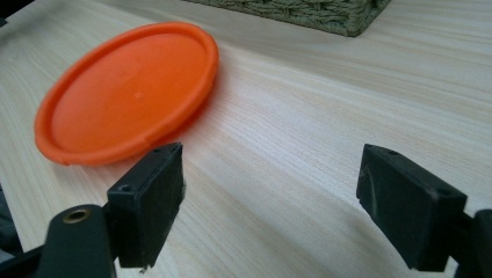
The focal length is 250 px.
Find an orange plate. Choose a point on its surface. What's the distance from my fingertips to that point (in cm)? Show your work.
Where the fingertips would meet: at (265, 153), depth ≈ 11.2 cm
Orange plate: at (127, 95), depth ≈ 21.1 cm
Ahead = object depth - fingertip depth = 21.1 - 11.2 = 9.9 cm
Right of the fingertips ≈ -10.8 cm
Down from the fingertips ≈ -4.3 cm
Total distance = √(ahead² + right² + down²) = √(9.9² + (-10.8)² + (-4.3)²) = 15.3 cm
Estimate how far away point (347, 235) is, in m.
0.112
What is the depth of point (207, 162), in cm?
15.6
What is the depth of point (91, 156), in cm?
15.7
